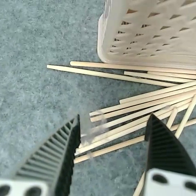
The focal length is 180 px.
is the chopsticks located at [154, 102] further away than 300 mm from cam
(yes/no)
no
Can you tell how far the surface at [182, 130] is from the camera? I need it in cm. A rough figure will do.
approximately 21 cm
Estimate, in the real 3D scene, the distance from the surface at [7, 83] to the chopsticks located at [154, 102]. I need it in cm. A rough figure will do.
approximately 17 cm
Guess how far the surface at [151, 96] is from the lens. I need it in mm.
approximately 205 mm
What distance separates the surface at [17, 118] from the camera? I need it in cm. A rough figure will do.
approximately 21 cm
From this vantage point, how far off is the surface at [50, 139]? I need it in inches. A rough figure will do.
approximately 4 in
